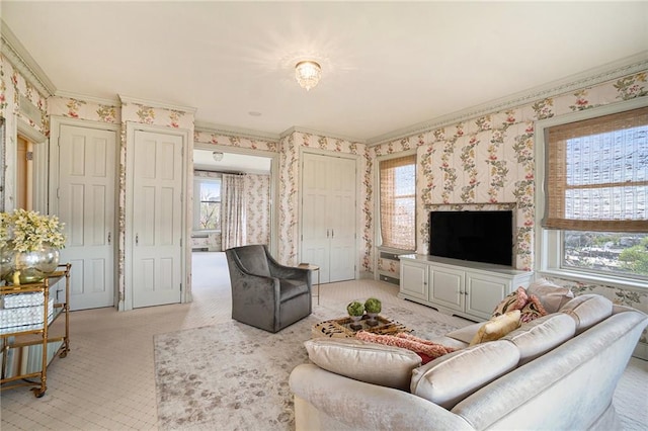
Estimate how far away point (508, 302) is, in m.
2.13
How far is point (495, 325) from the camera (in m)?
1.58
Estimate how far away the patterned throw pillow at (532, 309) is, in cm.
195.9
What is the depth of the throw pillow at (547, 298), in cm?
215.6
